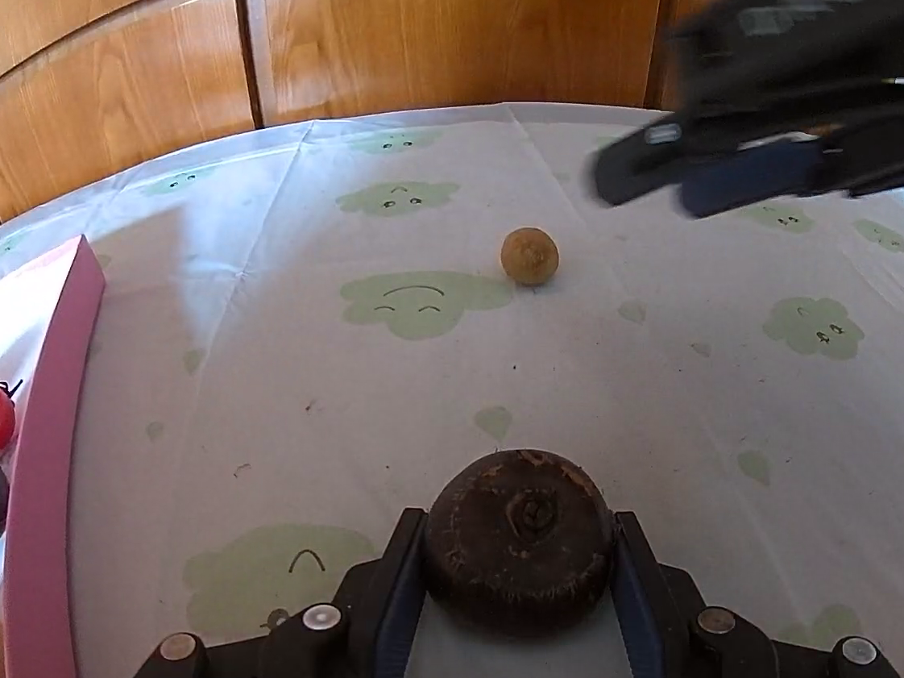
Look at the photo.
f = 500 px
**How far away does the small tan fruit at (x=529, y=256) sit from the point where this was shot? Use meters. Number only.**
0.190

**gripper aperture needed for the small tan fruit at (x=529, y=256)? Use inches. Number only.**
0.9

